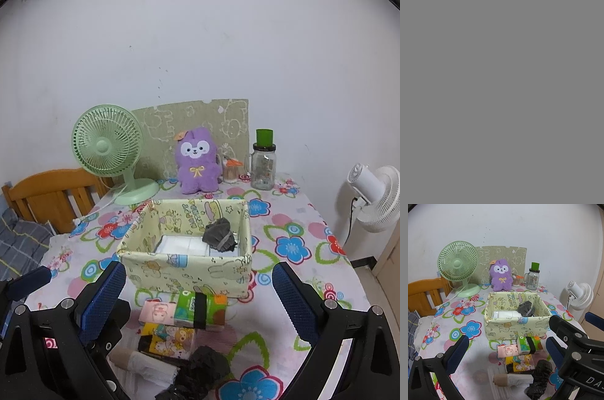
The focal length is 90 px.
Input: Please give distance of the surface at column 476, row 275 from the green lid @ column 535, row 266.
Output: 41.6 cm
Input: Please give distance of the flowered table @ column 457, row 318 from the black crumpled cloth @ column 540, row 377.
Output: 37.7 cm
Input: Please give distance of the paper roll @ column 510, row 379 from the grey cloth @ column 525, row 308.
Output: 25.6 cm
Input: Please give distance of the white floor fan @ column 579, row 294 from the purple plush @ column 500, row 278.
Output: 70.1 cm
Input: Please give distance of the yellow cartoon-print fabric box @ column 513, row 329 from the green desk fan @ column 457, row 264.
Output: 37.8 cm
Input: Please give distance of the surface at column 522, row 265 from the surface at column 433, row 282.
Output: 70.9 cm
